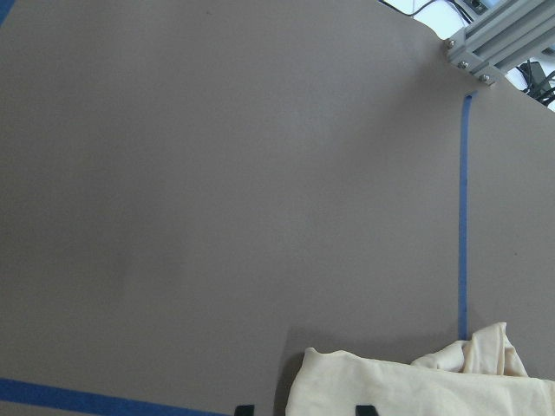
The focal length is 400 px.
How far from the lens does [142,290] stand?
24.5cm

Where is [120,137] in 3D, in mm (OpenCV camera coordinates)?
(-103, -48, 265)

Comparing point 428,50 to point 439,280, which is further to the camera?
point 428,50

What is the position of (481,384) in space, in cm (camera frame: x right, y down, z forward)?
(17.0, 14.6, 33.6)

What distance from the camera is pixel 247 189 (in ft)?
0.967

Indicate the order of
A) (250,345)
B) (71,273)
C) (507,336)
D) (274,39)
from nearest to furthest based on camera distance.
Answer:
1. (71,273)
2. (250,345)
3. (274,39)
4. (507,336)

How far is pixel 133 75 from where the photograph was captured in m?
0.280

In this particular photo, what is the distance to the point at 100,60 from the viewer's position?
0.273 meters

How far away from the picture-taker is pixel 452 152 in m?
0.406

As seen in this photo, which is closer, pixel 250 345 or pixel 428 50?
pixel 250 345

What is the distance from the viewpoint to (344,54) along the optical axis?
37.7 cm

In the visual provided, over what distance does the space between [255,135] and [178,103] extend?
0.061 m

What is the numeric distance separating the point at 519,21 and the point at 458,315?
10.88 inches

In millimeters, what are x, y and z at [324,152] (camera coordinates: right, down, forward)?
(39, -49, 335)

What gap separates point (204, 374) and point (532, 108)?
0.491 metres

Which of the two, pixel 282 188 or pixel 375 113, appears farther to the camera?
pixel 375 113

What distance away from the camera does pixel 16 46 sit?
25.1cm

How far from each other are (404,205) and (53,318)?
279mm

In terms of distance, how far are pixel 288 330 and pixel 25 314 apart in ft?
0.518

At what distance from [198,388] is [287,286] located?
88mm

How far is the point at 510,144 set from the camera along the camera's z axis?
454mm

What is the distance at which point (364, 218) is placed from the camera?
334 millimetres

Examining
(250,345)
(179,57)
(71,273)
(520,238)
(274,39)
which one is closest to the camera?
(71,273)
